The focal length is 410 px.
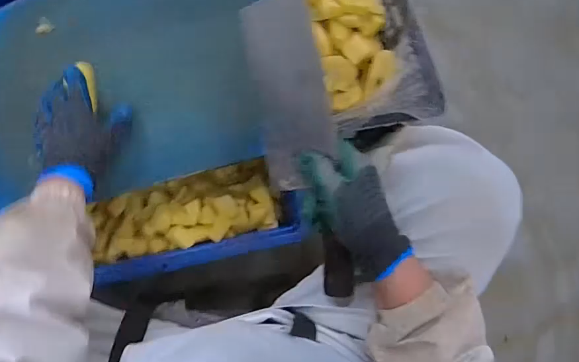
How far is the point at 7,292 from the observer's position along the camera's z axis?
0.774 ft

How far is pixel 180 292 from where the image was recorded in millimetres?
491

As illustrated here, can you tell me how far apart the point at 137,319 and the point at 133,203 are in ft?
0.632

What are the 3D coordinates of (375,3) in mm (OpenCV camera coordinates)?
(181, -330, 705)

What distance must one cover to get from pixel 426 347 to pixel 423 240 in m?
0.099

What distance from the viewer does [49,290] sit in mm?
262

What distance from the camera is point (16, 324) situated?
223 millimetres

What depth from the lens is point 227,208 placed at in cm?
55.5

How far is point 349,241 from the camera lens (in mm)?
374

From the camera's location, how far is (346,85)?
0.736m

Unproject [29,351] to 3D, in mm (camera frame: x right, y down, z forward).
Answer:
(-172, 113, 216)

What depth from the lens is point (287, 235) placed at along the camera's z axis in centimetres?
55.5

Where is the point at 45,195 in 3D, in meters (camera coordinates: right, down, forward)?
(-0.221, 0.007, 0.327)

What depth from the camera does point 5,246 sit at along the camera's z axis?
263 millimetres
